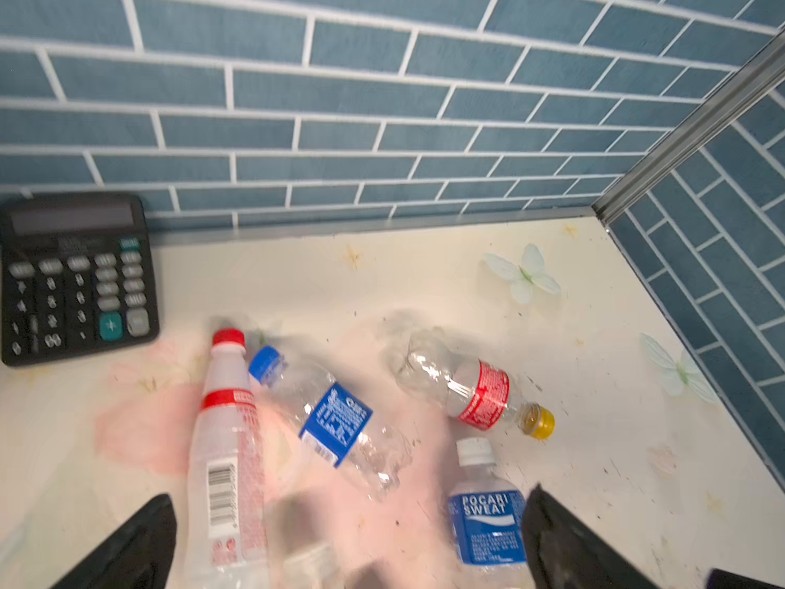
- If an object sitting exactly at the photo's centre swapped places with the yellow cap seen at (547, 423), which way would the yellow cap seen at (547, 423) move, left or right?
- left
- To drag a cursor across this photo from the pocari sweat bottle seen at (347, 434) to the yellow cap seen at (547, 423), which way would you move the mouse, right or left?
- right
